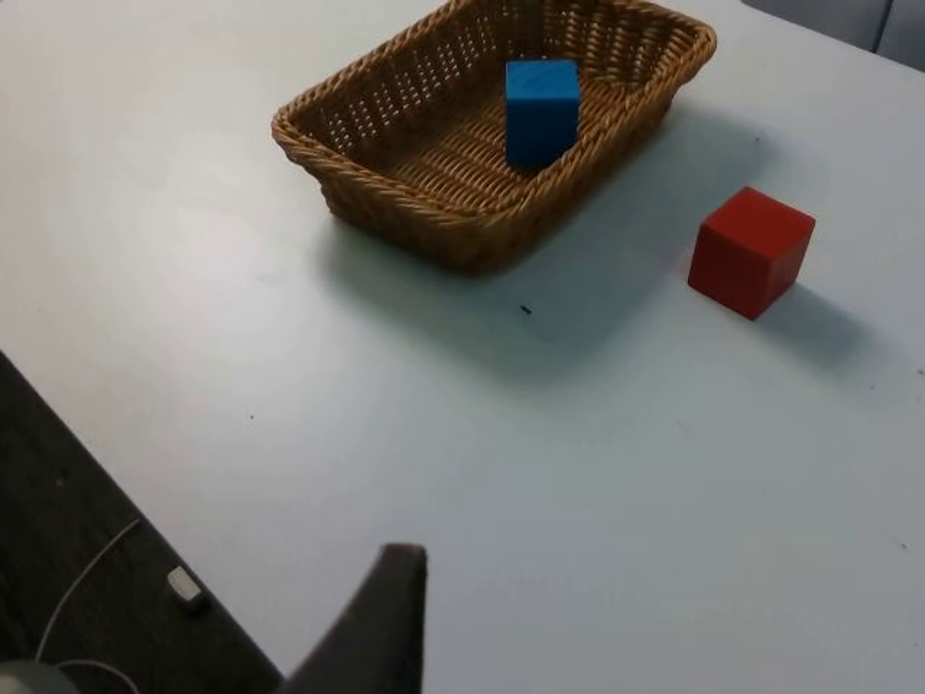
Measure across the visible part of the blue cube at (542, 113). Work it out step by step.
Physical span ≈ 4.8 cm
Edge pixels: (506, 113), (577, 113)
Span in pixels = 577 − 506 = 71 px
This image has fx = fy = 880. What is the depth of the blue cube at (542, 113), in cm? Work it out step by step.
Depth = focal length × physical span ÷ span in pixels = 880 × 4.8 ÷ 71 = 59.5 cm
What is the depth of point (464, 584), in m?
0.428
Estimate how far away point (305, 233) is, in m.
0.609
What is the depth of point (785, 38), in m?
0.764
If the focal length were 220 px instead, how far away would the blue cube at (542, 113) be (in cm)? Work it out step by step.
Depth = focal length × physical span ÷ span in pixels = 220 × 4.8 ÷ 71 = 14.9 cm
